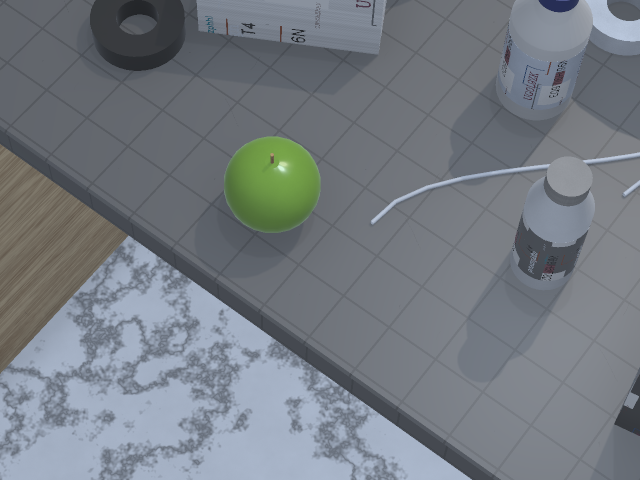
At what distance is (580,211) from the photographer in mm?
1063

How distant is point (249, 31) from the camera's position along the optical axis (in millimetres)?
1232

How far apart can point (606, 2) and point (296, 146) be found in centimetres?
28.4

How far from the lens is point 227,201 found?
1.138 m

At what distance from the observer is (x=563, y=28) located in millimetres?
1123

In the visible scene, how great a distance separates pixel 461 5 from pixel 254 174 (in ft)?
0.829

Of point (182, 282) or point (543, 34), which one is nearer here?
point (543, 34)

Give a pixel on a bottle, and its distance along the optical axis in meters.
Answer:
[553, 225], 1.068 meters

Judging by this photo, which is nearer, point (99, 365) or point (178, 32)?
point (178, 32)

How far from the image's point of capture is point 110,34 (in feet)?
3.987

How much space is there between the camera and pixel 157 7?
1.228 m

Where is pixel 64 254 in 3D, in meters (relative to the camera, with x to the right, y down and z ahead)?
(-0.300, 0.017, 1.901)

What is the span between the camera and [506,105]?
1.213 meters

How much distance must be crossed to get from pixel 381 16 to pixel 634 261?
0.840 feet

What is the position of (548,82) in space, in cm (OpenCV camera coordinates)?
(16.4, -11.3, 116.6)

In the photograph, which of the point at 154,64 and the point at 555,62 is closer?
the point at 555,62

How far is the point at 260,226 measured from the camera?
1130 millimetres

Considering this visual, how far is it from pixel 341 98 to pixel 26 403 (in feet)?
2.803
